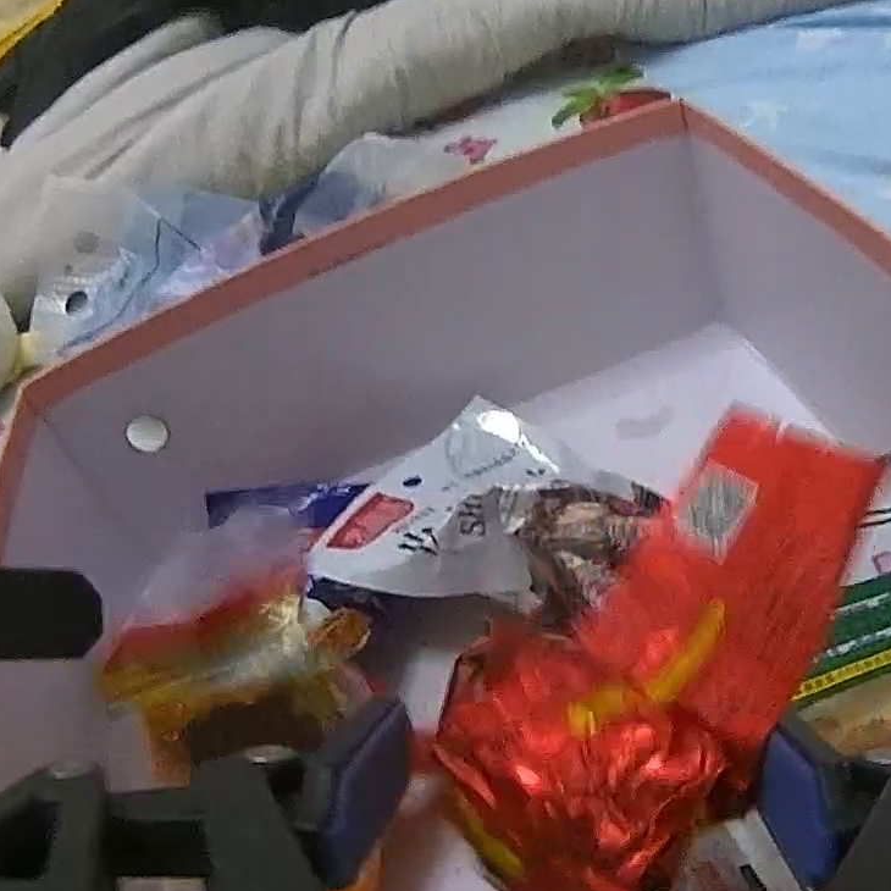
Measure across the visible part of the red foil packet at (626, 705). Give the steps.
Physical span ≈ 9.0 cm
Edges: (485, 863), (858, 450)
Apparent span = √((858 - 485)² + (863 - 450)²) = 557 px
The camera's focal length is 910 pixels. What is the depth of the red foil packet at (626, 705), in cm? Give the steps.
Depth = focal length × physical span / apparent span = 910 × 9.0 / 557 = 14.7 cm
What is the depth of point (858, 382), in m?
0.31
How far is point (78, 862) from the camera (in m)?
0.07
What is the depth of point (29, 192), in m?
0.59
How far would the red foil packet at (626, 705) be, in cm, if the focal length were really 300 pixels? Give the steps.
Depth = focal length × physical span / apparent span = 300 × 9.0 / 557 = 4.8 cm
